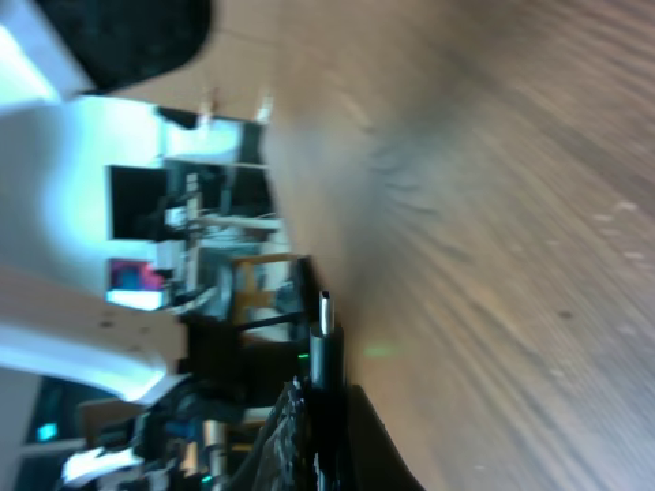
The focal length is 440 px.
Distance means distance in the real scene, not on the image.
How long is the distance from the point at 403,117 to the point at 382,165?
0.150 feet

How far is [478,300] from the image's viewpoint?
251mm

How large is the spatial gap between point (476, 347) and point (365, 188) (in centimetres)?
19.5

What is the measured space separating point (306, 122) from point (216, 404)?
1.206 feet

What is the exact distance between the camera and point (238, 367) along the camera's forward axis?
400 mm

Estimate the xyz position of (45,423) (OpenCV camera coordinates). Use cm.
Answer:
(-287.0, 181.5, 454.3)

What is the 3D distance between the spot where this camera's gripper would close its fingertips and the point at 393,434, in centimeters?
27.1

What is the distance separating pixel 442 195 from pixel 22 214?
418.1 centimetres

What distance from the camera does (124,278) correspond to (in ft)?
11.553

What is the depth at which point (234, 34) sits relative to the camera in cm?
78.6

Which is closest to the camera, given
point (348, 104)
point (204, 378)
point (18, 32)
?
point (18, 32)

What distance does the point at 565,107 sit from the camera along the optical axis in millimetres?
199

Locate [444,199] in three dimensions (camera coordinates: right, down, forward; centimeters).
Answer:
(7.6, -3.0, 28.7)

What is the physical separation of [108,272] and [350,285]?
3638mm

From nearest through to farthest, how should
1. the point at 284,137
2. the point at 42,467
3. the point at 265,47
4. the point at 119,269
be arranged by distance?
the point at 284,137, the point at 265,47, the point at 119,269, the point at 42,467

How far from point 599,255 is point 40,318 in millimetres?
329

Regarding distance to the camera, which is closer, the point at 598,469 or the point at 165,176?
the point at 598,469

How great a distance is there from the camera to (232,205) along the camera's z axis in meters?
3.321

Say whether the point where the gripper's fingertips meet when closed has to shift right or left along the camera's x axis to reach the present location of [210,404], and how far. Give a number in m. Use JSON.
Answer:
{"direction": "left", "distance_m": 0.099}

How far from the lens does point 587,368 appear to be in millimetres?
184

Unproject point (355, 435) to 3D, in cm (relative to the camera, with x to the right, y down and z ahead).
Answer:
(0.4, 2.9, 6.8)

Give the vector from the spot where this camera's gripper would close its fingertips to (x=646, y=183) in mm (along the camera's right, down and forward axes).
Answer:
(119, -58, 69)

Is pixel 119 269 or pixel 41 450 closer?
pixel 119 269

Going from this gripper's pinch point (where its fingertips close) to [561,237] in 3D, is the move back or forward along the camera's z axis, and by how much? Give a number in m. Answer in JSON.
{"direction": "forward", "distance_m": 0.104}

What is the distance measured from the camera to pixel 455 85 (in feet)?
0.917

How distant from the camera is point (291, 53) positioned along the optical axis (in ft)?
2.168

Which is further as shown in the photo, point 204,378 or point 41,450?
point 41,450
